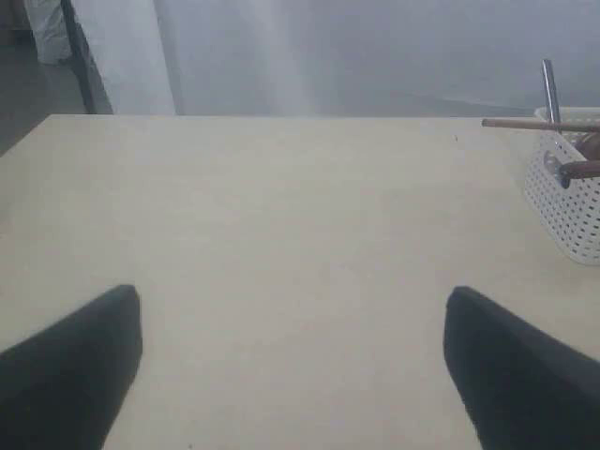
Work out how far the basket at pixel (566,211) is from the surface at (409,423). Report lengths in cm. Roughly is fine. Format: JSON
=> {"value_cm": 25}
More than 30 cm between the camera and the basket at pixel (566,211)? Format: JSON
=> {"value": true}
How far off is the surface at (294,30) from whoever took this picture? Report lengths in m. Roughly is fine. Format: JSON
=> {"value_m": 0.83}
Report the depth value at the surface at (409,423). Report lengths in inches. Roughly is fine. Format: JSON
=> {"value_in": 12}
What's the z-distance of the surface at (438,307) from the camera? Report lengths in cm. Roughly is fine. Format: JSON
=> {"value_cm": 38}
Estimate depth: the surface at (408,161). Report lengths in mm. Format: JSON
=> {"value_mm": 593}
